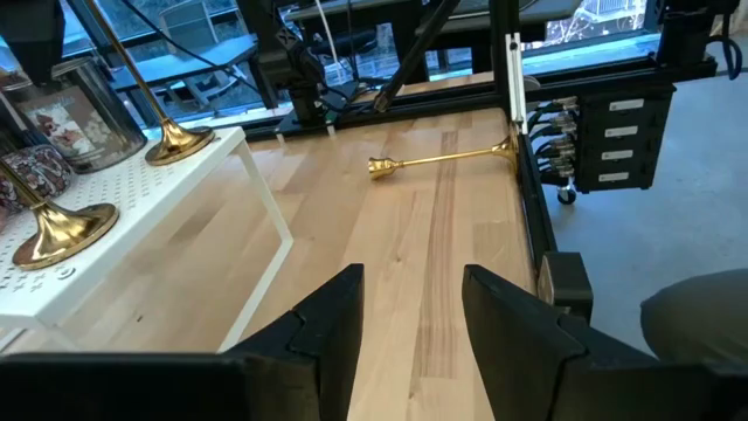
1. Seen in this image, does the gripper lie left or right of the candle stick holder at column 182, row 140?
Right.
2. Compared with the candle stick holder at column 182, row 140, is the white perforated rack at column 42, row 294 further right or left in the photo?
Left.
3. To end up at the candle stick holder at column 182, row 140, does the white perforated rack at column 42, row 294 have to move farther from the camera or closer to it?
Farther.
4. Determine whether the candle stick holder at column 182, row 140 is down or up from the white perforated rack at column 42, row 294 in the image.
Up.
